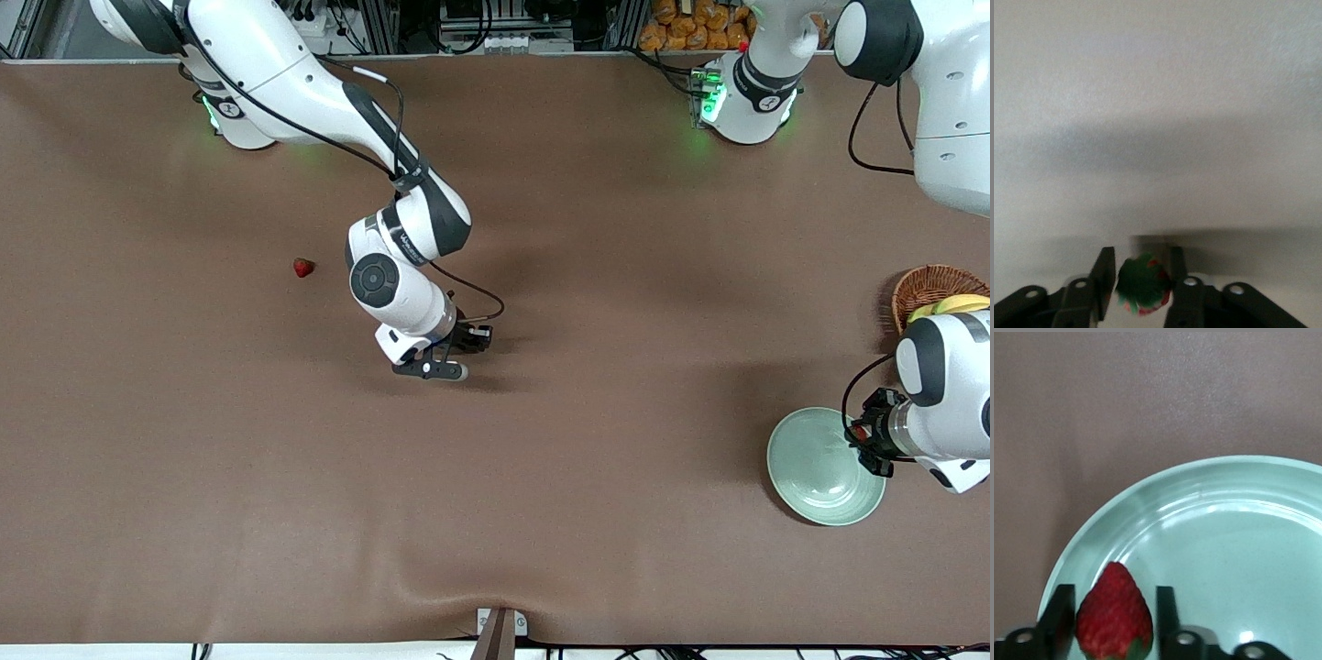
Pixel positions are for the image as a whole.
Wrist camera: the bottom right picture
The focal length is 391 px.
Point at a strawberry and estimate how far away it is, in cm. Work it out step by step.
Location: (1113, 615)
Opposite edges: (1077, 615), (1150, 615)
Span in the image = 1150 - 1077 = 73 px
True span ≈ 2.7 cm
Depth = focal length * true span / span in the image = 391 * 2.7 / 73 = 14.5 cm
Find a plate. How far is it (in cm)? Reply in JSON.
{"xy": [1297, 561], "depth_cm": 18.8}
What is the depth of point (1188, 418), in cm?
19.5
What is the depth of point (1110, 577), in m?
0.150
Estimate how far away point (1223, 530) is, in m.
0.191
